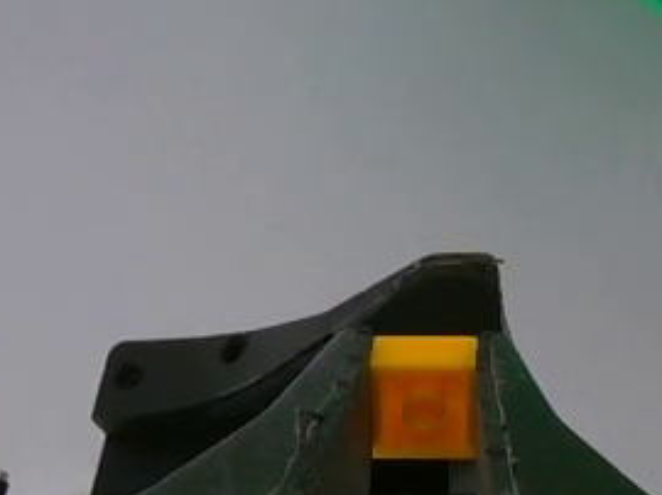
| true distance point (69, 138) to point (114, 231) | 7.8 cm |
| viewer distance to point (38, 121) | 76.3 cm |
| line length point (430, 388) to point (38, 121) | 67.6 cm |
